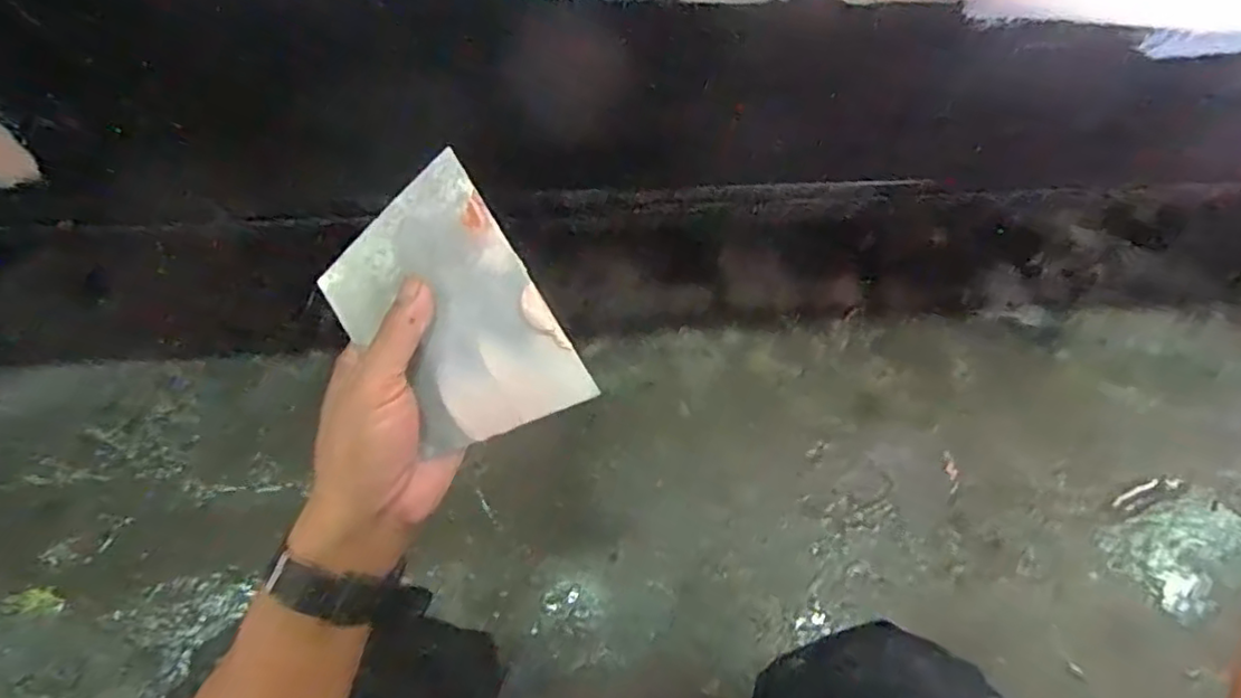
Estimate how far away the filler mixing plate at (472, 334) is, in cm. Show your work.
Endpoints: (433, 158), (585, 401)
Real span ~ 15.3 cm
Apparent span = sqrt((585 - 433)**2 + (401 - 158)**2) = 287 px
Focal length ~ 670 px
Depth = focal length * real span / apparent span = 670 * 15.3 / 287 = 35.7 cm
